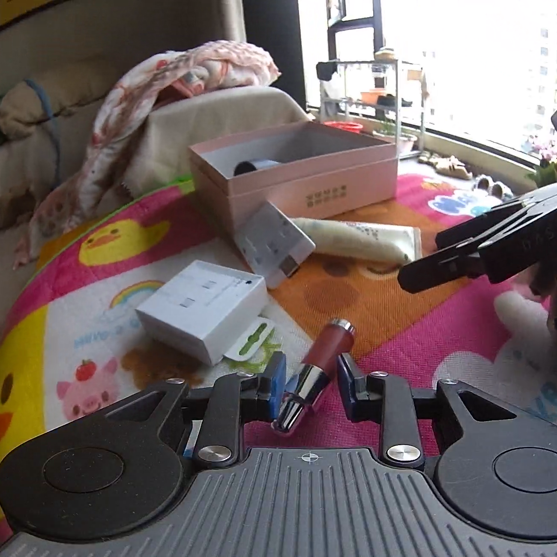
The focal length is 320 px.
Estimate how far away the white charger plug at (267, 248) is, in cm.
24.9
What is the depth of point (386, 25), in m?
2.061
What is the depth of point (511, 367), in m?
0.168
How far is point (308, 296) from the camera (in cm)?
23.9
